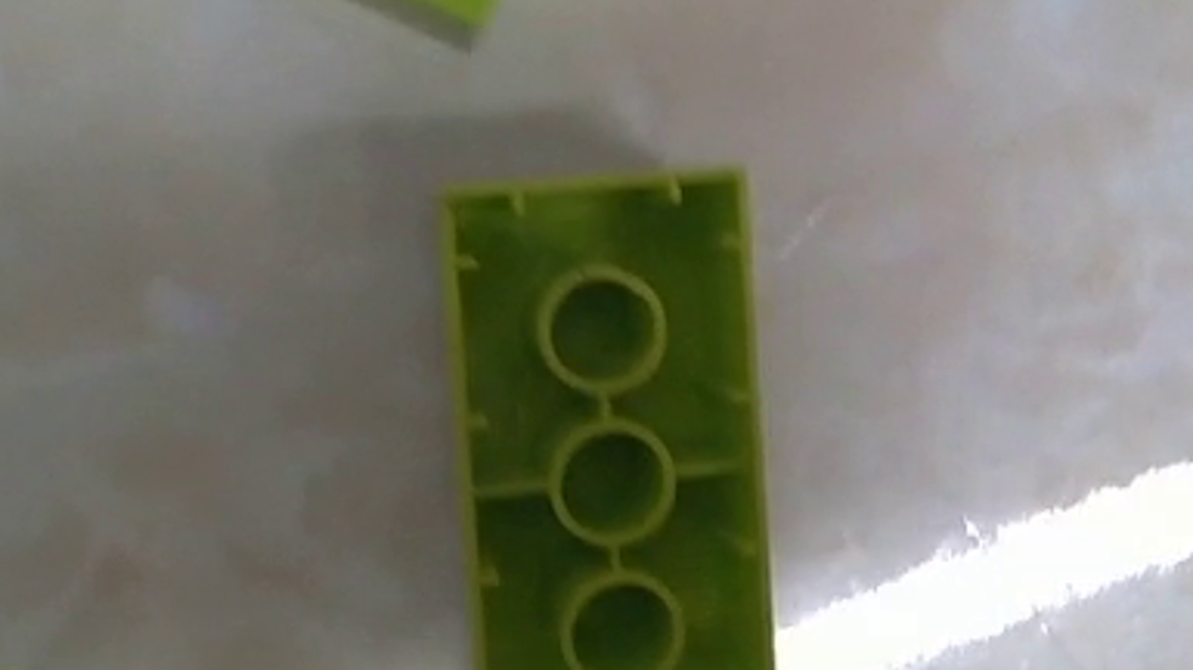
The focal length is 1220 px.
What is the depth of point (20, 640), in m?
0.138
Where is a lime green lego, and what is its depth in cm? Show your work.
Pixel: (596, 290)
Endpoints: (464, 497), (761, 475)
Size in the image = √((761 − 464)² + (497 − 475)²) = 298 px
Actual size ≈ 3.1 cm
Depth = focal length × actual size ÷ size in the image = 1220 × 3.1 ÷ 298 = 12.7 cm
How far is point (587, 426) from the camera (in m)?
0.126
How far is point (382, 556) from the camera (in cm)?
14.4
